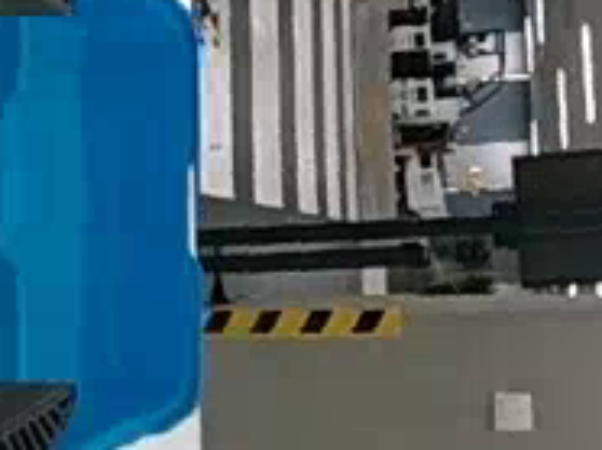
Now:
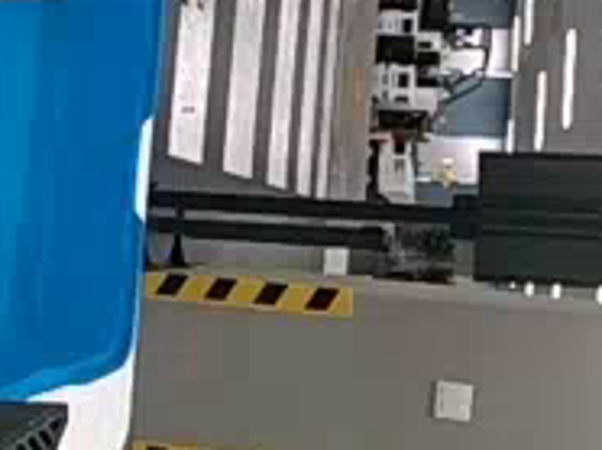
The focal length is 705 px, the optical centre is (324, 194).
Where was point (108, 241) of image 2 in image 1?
[170, 284]
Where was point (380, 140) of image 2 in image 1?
[405, 156]
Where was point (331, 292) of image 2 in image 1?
[377, 314]
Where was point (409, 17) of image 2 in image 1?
[420, 31]
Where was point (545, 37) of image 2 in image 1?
[559, 35]
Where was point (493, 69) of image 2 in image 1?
[510, 73]
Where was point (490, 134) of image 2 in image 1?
[514, 138]
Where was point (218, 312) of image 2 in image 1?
[266, 345]
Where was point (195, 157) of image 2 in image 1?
[227, 192]
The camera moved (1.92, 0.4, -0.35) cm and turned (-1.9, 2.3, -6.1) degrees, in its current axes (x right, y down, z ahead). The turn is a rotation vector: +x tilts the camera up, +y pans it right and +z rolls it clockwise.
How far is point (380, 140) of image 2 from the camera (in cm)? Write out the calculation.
Same point in image 1: (405, 156)
Lens distortion: small
With the camera's turn undone = (405, 156) rotated by (1.9, -2.3, 6.1) degrees = (381, 140)
Parallax in x = 381 - 380 = 1 px, too small to triangulate
Depth by eye ≈ 914.2 cm
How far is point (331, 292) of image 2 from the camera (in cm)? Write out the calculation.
Same point in image 1: (377, 314)
Lens distortion: small
With the camera's turn undone = (377, 314) rotated by (1.9, -2.3, 6.1) degrees = (337, 293)
Parallax in x = 337 - 331 = 6 px, too small to triangulate
Depth by eye ≈ 253.1 cm
